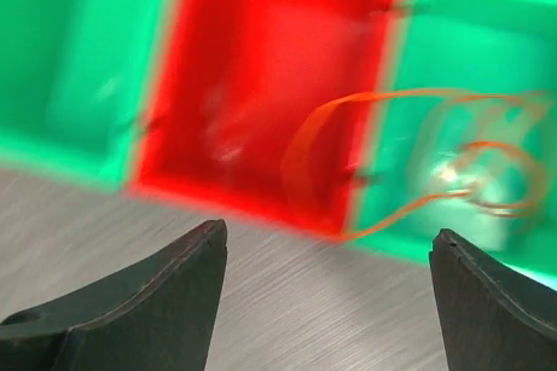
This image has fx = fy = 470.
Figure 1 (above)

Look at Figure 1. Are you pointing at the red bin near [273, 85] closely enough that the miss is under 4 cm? no
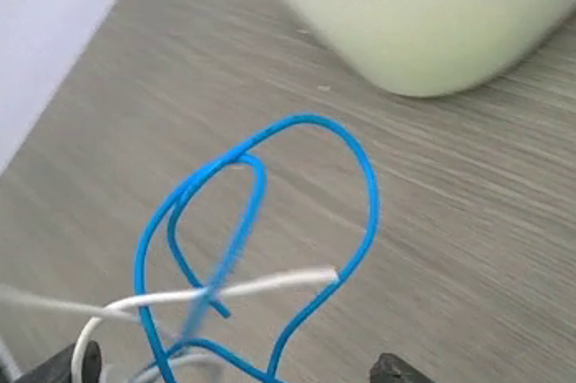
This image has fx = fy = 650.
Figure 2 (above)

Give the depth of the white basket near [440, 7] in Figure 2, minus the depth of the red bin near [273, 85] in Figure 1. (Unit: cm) -5.0 cm
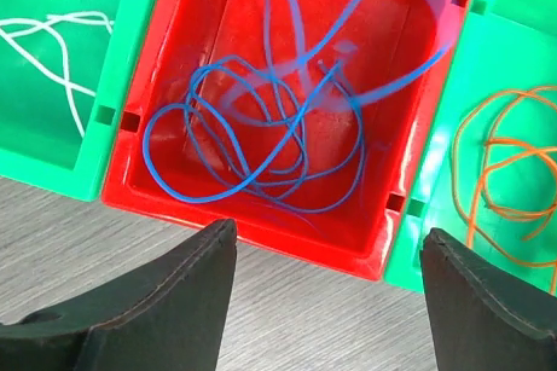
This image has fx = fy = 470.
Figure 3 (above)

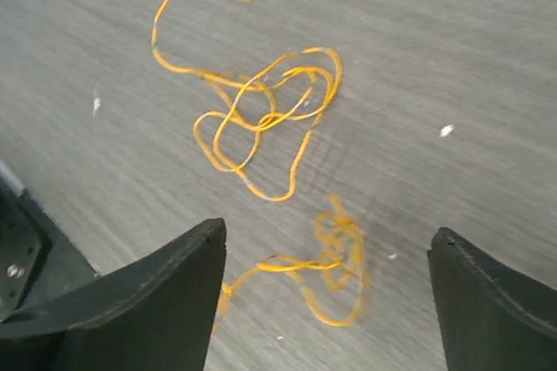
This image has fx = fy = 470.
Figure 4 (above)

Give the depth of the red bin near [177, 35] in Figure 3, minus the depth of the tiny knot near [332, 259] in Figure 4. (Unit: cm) -4.2 cm
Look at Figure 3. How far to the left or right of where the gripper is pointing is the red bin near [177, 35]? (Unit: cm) left: 6.3 cm
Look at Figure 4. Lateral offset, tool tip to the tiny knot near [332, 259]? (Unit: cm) right: 0.2 cm
